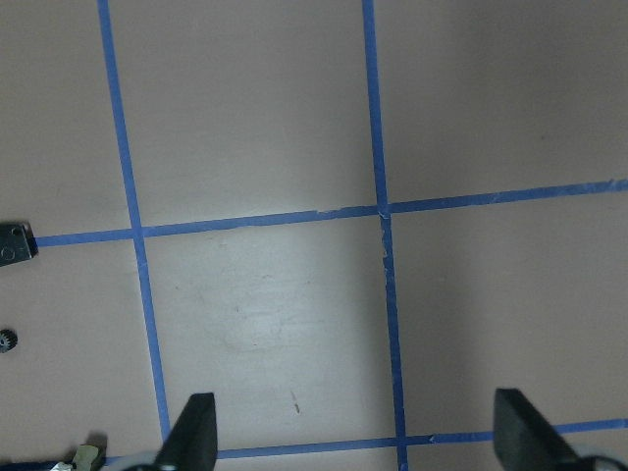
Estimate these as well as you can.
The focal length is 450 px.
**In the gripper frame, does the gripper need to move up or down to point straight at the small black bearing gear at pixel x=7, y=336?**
down

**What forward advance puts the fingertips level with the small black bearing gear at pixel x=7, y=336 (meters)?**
0.289

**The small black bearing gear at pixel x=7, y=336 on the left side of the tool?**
yes

